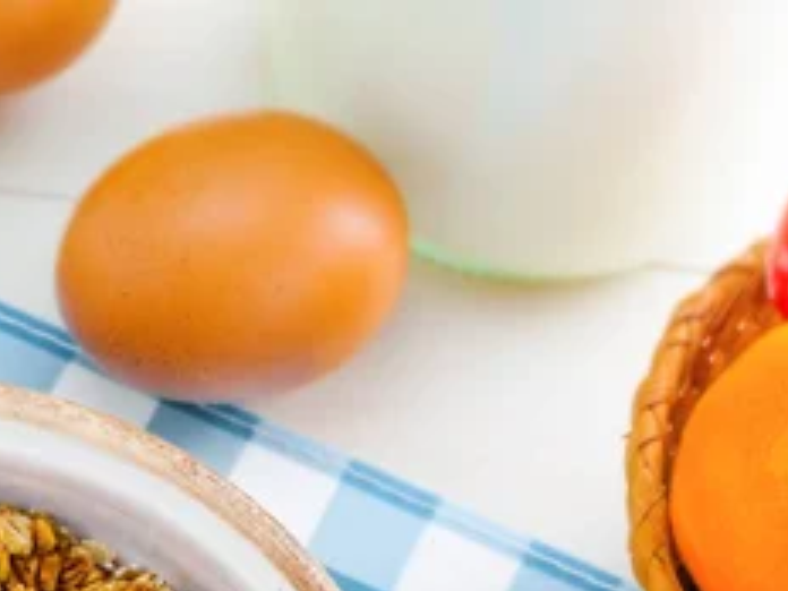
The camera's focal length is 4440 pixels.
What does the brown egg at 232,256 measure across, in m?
Around 0.045 metres.
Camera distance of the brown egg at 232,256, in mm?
Around 718 millimetres.
